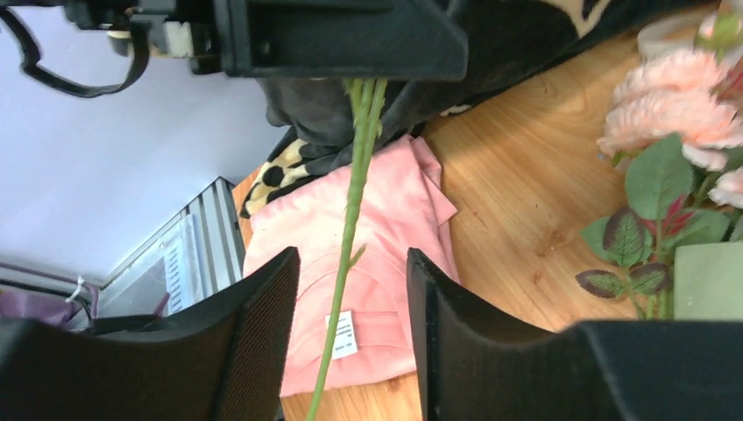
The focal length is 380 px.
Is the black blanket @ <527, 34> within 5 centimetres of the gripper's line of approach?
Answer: no
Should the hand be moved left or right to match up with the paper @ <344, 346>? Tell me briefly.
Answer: The paper @ <344, 346> lies to the gripper's left.
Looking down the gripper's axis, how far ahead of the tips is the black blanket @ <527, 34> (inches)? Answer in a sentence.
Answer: The gripper's remaining advance to be level with the black blanket @ <527, 34> is 8 inches.
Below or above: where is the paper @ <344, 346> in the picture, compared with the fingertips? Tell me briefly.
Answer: The paper @ <344, 346> appears below the fingertips in the picture.
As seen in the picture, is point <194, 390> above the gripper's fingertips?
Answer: No.
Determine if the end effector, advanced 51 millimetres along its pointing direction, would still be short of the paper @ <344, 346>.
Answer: no
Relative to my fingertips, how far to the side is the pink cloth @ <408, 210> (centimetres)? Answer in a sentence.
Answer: The horizontal offset in the image from the tool tip to the pink cloth @ <408, 210> is 4 centimetres right.
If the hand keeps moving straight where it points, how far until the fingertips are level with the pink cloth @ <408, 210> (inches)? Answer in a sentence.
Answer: Along where the gripper points, the separation between its tips and the pink cloth @ <408, 210> is 5 inches.
